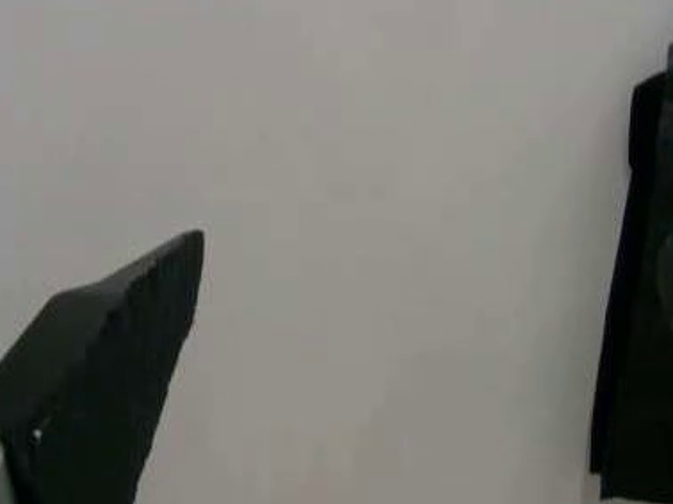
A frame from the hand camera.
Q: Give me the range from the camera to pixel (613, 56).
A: 44.9 cm
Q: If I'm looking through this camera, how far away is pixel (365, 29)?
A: 46.9 cm
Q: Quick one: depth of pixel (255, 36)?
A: 48.1 cm
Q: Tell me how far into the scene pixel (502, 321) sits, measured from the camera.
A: 51.0 cm
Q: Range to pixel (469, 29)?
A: 45.9 cm
